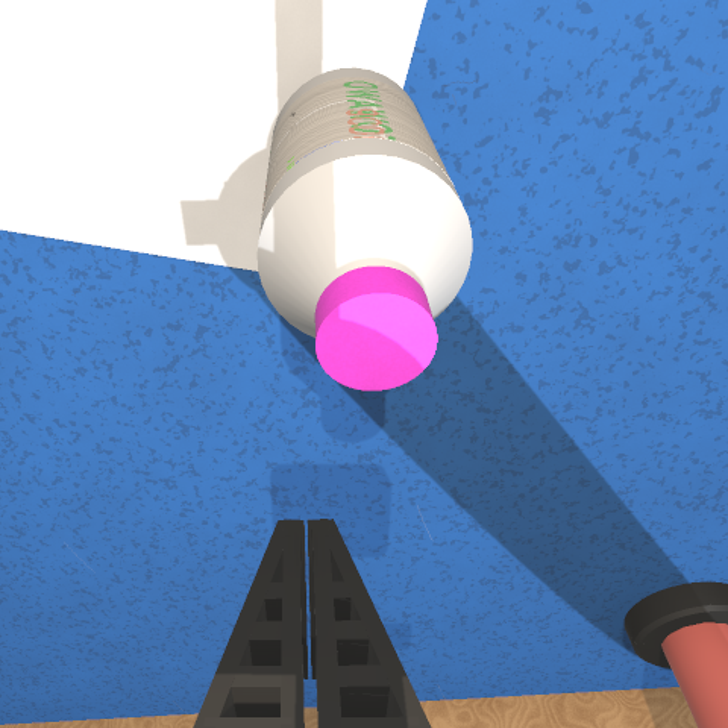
### Is the fingertip distance to the bottle shorter than 20 cm? Reply YES or NO.
YES.

### I'd like the distance from the camera to the spot at [261, 351]. Measure in centimetres.
33.5 cm.

### Figure out whether the spot at [389, 472] lies left or right of the hand.
Right.

### How far is the spot at [261, 351] displaced sideways from the gripper fingers? Measure in centimetres.
Left by 1.8 cm.

### How much more must the gripper move forward for its fingers to be level with the spot at [389, 472]? Measure in centimetres.
19.2 cm.

